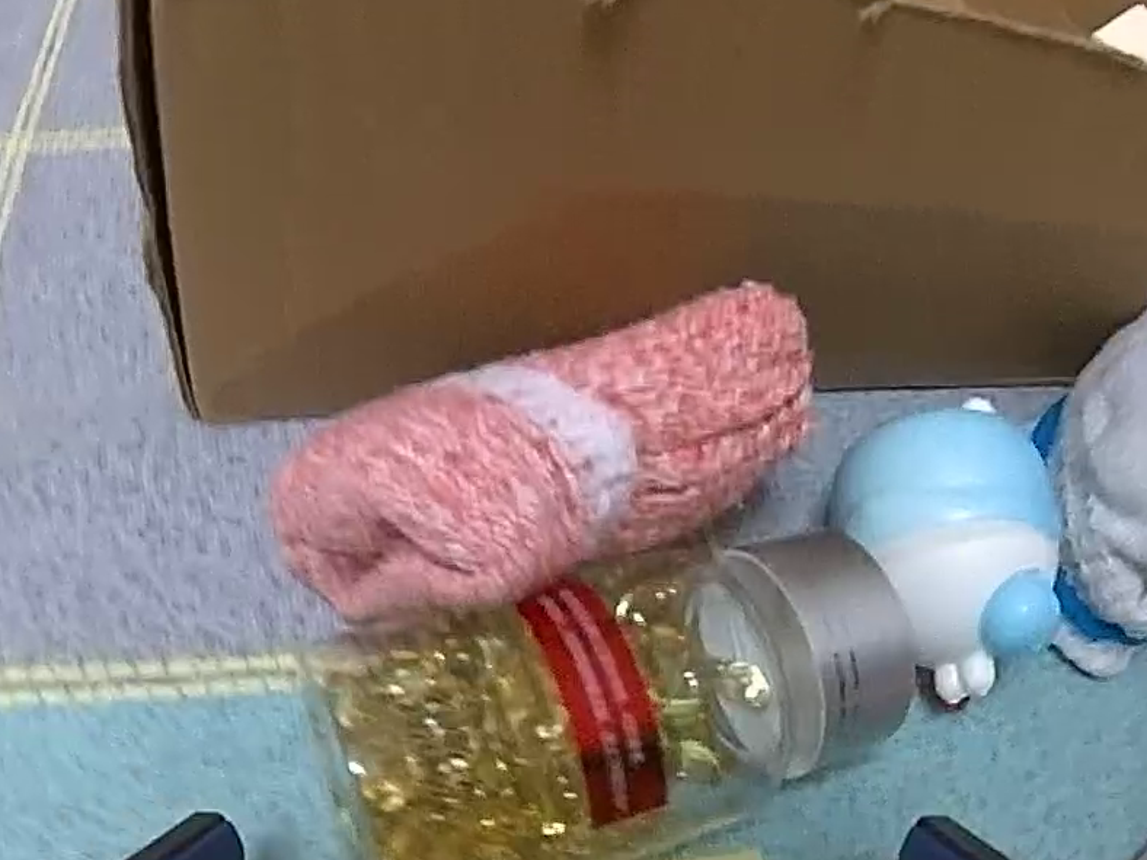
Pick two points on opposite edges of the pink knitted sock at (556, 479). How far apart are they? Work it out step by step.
Physical span: about 3.2 cm
Endpoints: (519, 359), (582, 560)
Span in the image = sqrt((582 - 519)^2 + (560 - 359)^2) = 211 px
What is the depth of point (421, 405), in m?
0.155
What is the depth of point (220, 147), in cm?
14.7
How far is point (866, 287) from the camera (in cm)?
20.2
